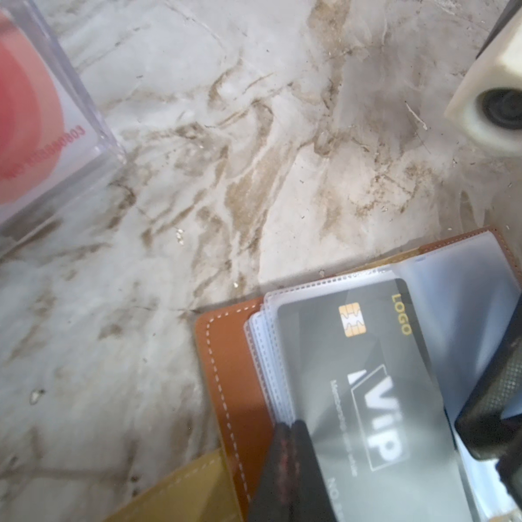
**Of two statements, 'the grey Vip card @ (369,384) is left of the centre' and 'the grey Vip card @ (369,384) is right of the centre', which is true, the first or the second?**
the second

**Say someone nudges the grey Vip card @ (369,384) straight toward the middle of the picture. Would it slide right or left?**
left

